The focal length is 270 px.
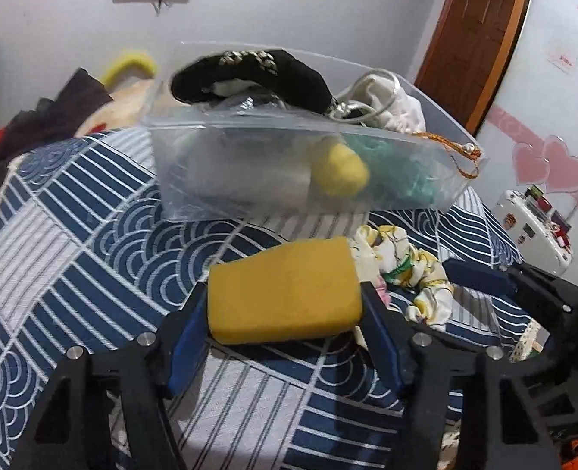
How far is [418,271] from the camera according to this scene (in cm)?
15.1

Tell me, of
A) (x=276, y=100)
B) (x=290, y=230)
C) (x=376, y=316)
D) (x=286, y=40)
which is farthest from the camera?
(x=286, y=40)

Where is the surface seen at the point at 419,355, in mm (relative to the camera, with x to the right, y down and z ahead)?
(39, 37, 68)

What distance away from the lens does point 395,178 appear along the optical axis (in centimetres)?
16.9

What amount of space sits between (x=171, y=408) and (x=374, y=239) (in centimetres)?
14.1

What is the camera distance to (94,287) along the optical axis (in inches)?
4.35

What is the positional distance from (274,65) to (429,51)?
7.785 feet

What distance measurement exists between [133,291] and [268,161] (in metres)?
0.097

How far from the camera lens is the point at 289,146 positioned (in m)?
0.124

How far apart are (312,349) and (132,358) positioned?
0.288ft

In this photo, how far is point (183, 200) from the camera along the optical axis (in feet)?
0.453

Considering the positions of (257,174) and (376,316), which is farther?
(257,174)

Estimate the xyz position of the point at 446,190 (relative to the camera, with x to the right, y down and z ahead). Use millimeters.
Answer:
(139, -38, 202)

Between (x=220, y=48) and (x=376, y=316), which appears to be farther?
(x=220, y=48)

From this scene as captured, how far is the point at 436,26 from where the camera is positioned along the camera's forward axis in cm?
142.8

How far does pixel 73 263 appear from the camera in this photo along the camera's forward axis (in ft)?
0.369

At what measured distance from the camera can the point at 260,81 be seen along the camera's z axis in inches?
4.45

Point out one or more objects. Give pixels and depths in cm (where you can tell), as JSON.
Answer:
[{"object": "white case", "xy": [535, 230]}, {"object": "bin", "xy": [242, 165], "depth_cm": 12.8}, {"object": "yellow sponge", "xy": [285, 290], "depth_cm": 10.7}]
